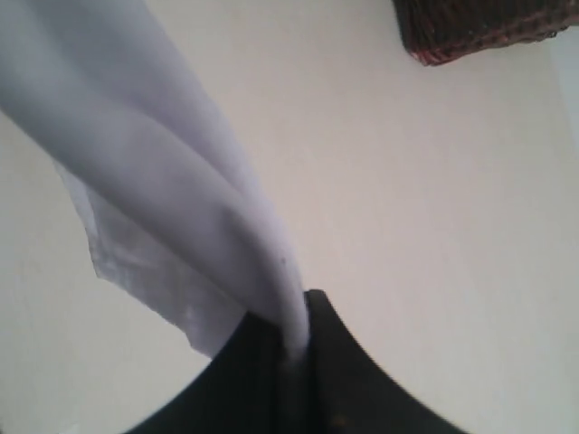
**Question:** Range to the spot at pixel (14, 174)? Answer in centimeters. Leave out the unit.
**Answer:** 30.0

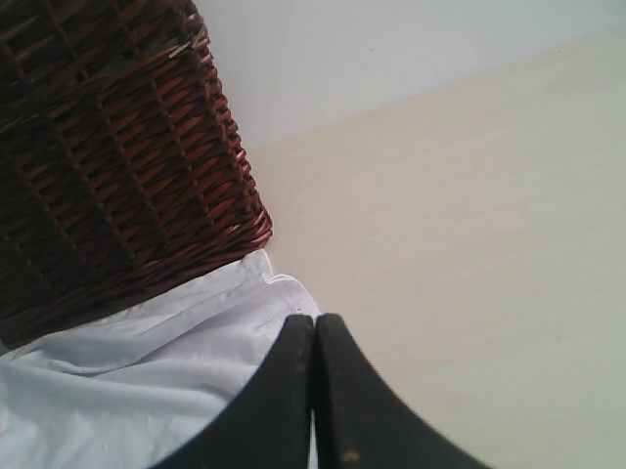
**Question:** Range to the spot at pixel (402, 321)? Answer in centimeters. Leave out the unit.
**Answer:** 34.4

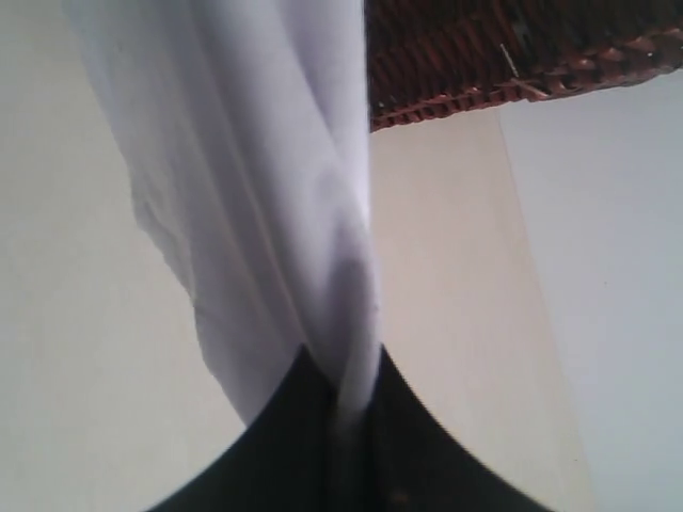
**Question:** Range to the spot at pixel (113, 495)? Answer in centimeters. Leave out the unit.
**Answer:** 34.2

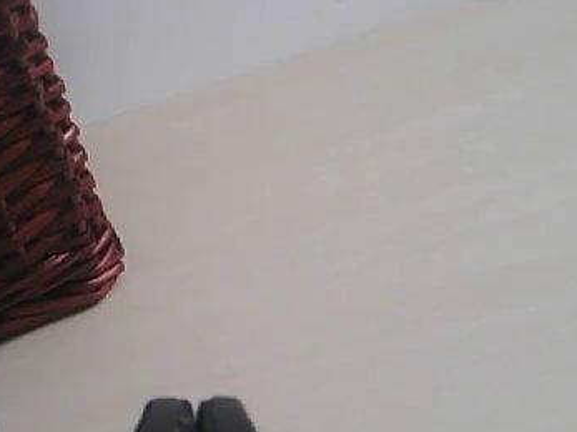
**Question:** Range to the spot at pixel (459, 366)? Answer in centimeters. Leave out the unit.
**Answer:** 35.7

